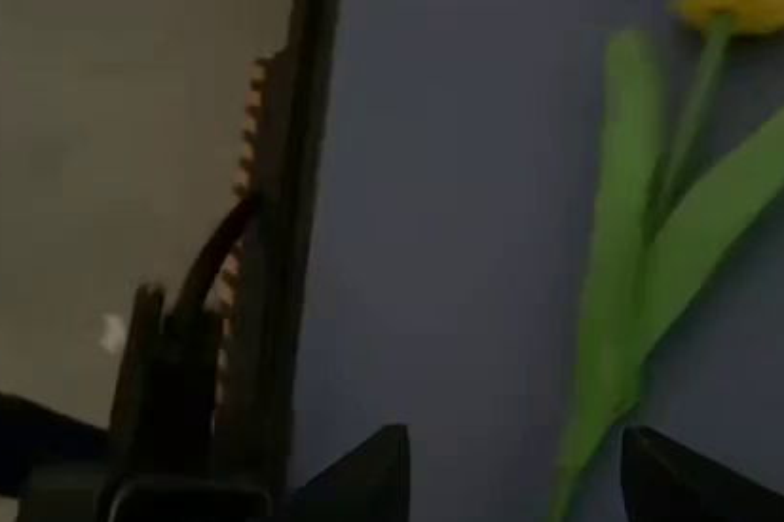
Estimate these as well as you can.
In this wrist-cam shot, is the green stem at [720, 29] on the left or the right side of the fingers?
Right
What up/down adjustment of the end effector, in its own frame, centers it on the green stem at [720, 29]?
7.2 cm up
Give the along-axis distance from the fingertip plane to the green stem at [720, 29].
4.6 cm
